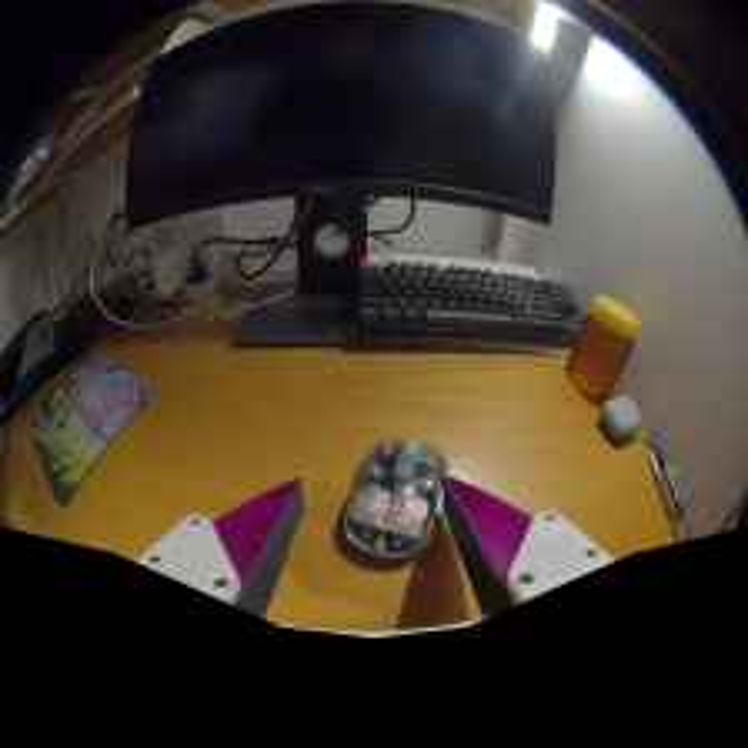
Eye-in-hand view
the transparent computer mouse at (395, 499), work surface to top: 0.056 metres
